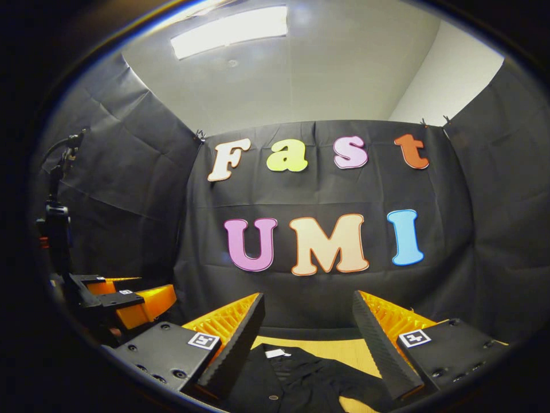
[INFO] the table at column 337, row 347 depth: 50.5 centimeters
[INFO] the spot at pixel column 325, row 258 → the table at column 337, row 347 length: 46.1 centimeters
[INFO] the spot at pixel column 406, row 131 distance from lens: 94.2 centimeters
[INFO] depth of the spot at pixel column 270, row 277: 85.3 centimeters
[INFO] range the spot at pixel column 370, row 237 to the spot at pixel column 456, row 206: 56.3 centimeters
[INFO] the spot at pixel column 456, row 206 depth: 66.4 centimeters
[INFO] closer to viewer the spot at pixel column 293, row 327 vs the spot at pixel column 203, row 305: the spot at pixel column 293, row 327
